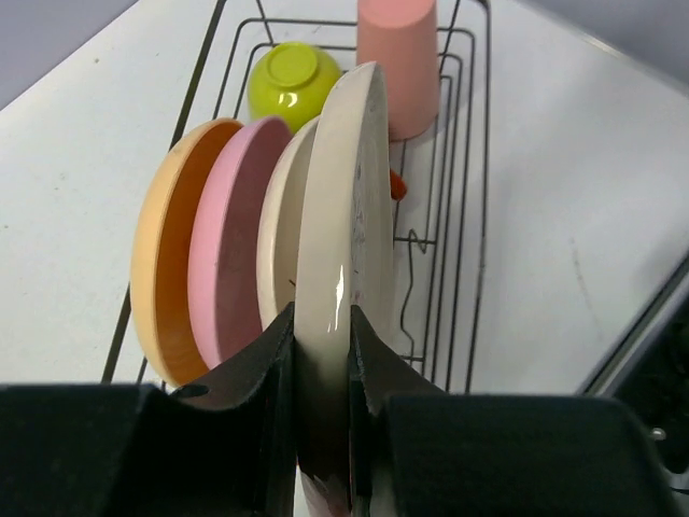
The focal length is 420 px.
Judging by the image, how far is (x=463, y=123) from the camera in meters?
0.46

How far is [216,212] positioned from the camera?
22.2cm

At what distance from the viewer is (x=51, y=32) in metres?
0.51

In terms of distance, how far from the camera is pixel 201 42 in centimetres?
52.7

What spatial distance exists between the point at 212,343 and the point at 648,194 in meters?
0.43

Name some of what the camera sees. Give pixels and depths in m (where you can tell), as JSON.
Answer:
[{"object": "pink-cream twig-patterned plate", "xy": [345, 215], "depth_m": 0.110}, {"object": "black wire dish rack", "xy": [474, 162]}, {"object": "cream-yellow plate", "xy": [282, 237], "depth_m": 0.215}]

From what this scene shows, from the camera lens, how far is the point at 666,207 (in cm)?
40.9

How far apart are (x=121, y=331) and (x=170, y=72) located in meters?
0.32

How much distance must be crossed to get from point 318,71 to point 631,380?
391 millimetres

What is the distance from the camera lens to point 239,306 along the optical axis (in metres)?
0.23

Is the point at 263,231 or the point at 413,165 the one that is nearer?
the point at 263,231

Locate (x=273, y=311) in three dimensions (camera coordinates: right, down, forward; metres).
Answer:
(-0.035, 0.025, 0.213)

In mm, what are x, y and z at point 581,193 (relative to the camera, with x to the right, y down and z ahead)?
(240, -68, 421)

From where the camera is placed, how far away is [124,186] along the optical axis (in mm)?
474

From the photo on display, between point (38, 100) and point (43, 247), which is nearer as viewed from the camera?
point (43, 247)

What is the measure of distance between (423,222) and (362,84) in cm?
29.4

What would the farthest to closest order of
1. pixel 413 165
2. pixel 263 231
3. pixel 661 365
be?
pixel 413 165 → pixel 661 365 → pixel 263 231

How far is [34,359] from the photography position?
423 mm
